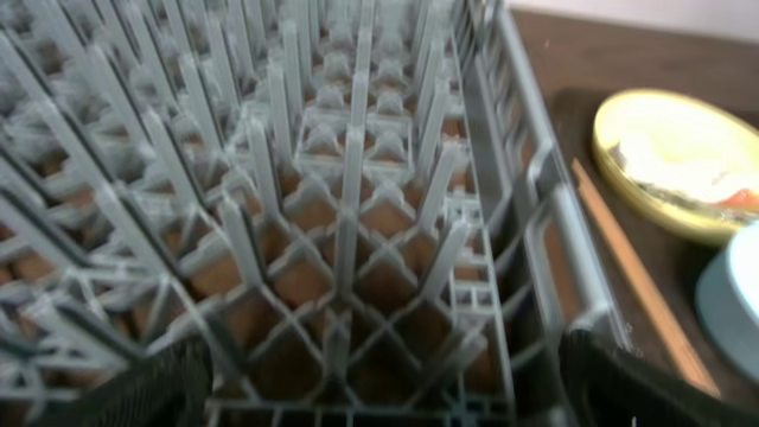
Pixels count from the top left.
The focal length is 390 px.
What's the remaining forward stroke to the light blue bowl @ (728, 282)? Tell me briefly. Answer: Something like 13.4cm.
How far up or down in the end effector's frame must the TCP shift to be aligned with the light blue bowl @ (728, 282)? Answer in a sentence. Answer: You'd move 7.8cm down.
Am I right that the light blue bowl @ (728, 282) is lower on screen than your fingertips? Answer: No.
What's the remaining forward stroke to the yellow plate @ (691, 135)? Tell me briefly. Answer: Something like 31.4cm.
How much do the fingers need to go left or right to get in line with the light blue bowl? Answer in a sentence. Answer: My estimate is 22.7cm to the right.
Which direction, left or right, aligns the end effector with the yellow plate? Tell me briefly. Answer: Going by the photo, right.
